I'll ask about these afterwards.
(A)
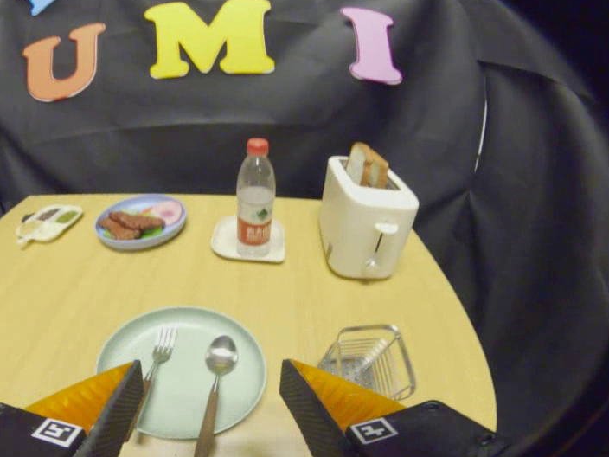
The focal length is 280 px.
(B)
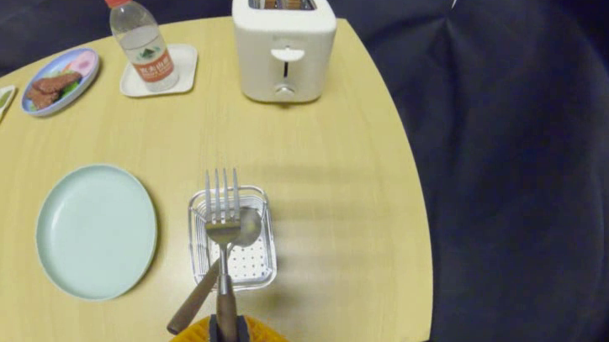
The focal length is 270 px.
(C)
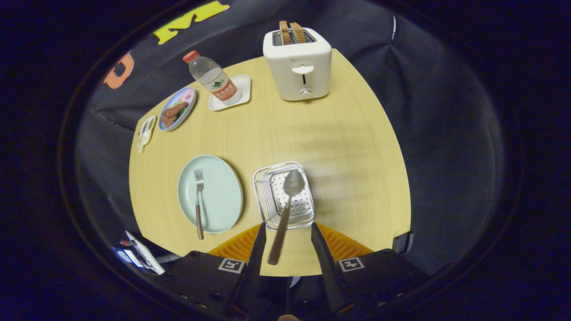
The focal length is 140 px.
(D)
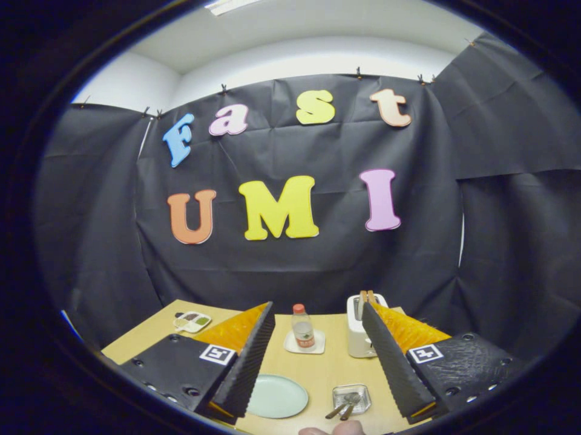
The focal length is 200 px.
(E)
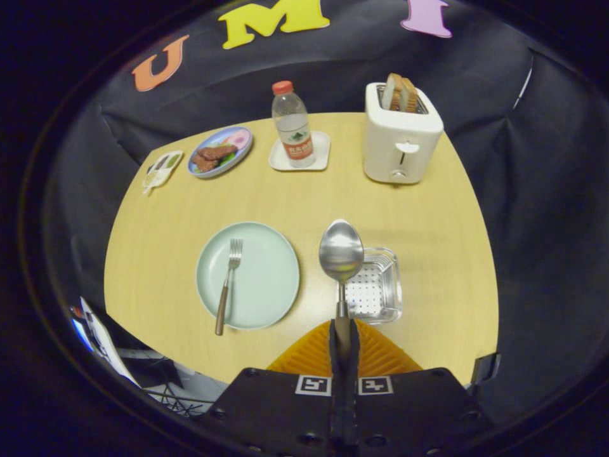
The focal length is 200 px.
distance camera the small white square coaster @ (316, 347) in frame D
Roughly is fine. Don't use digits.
nineteen inches
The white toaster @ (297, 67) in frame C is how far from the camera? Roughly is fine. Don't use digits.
eight inches
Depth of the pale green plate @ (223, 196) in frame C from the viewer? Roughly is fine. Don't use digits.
twelve inches
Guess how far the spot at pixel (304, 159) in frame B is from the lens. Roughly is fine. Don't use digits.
fifteen inches
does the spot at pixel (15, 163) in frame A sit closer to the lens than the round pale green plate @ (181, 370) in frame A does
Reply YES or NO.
NO
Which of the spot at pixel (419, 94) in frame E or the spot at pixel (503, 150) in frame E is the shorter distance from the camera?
the spot at pixel (419, 94) in frame E
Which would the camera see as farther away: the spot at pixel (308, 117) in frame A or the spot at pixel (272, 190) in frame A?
the spot at pixel (308, 117) in frame A
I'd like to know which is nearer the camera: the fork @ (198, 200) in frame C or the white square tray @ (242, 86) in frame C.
the fork
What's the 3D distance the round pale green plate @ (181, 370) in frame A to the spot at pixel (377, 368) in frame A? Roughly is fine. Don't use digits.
ten inches
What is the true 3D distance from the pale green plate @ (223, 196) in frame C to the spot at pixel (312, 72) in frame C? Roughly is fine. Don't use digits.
fourteen inches
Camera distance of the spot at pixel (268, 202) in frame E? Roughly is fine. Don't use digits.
sixteen inches
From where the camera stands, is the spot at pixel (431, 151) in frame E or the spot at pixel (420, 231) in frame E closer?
the spot at pixel (431, 151) in frame E
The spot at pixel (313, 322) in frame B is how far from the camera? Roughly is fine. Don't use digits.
eleven inches
